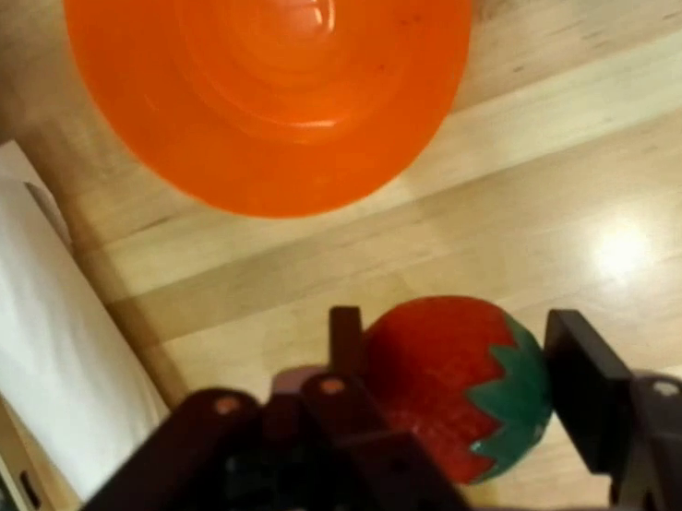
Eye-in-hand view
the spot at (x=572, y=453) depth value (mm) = 314
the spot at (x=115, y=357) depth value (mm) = 292
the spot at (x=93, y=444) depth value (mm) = 286
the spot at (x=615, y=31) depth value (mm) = 230
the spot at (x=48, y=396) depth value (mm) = 274
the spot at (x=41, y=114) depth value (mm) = 275
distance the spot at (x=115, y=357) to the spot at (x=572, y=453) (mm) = 213
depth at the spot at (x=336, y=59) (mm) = 245
